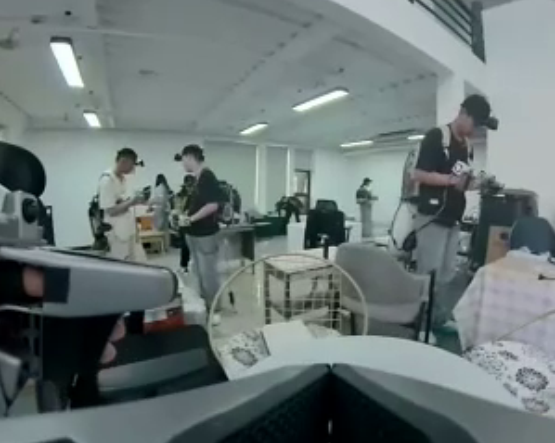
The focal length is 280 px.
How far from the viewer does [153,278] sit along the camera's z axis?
0.17 metres

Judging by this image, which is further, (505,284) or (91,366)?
(505,284)

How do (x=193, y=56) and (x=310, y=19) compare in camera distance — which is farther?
(x=193, y=56)

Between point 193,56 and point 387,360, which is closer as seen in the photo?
point 387,360

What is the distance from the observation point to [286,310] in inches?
73.27

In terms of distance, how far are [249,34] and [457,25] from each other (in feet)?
8.53

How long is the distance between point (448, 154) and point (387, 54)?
1982 millimetres

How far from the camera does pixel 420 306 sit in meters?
1.10

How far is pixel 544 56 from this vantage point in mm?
2117

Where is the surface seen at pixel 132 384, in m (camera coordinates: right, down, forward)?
(-0.309, 0.326, 0.517)

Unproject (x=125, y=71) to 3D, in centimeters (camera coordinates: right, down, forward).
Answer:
(-201.7, -190.7, 332.3)

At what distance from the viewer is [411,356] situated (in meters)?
0.49

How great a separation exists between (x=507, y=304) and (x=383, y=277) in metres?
0.56

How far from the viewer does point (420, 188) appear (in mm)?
1596

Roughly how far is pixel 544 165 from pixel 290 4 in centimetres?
314.2

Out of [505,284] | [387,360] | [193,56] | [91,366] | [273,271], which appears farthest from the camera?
[193,56]

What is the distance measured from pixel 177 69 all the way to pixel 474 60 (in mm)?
3747

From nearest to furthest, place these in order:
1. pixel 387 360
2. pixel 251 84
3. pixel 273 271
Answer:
pixel 387 360 < pixel 273 271 < pixel 251 84

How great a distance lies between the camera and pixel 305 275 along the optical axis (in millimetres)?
1888

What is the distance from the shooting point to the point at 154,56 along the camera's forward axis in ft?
9.91

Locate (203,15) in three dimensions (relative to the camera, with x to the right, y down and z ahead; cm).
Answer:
(-75.1, -187.8, 231.0)

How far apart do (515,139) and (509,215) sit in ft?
3.90

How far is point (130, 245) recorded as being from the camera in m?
2.75
